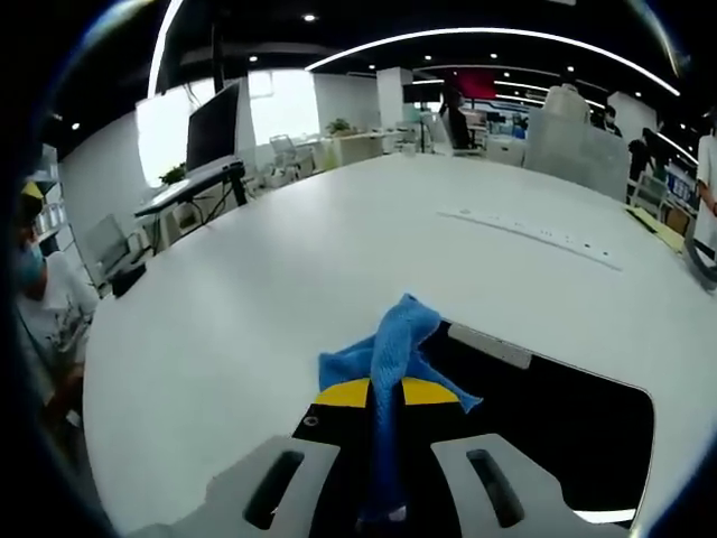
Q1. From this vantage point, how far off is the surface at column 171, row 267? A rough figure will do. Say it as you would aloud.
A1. Two hundred ninety-seven millimetres

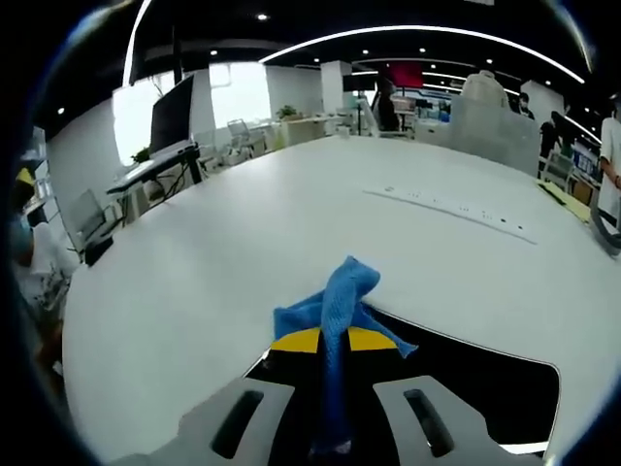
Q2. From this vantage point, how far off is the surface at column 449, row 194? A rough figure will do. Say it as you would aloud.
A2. Three hundred seven millimetres

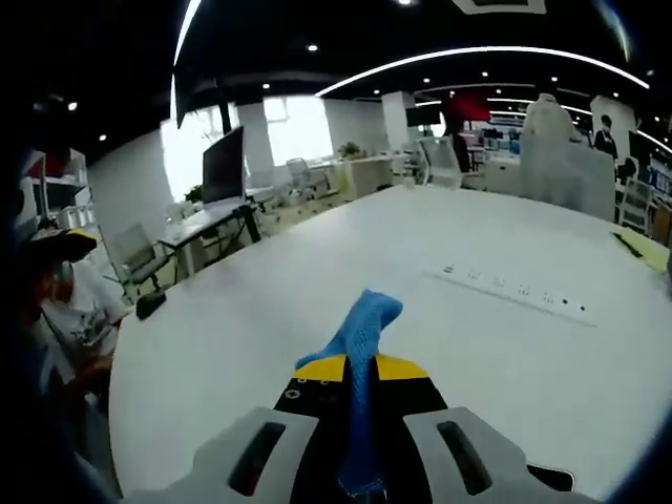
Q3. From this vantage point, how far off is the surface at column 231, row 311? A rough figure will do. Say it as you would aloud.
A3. Three hundred twenty-four millimetres

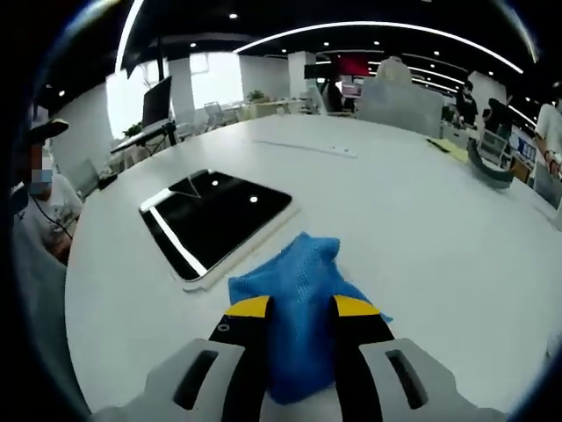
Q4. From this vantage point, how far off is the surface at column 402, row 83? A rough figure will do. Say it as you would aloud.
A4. Six hundred fifty-four millimetres

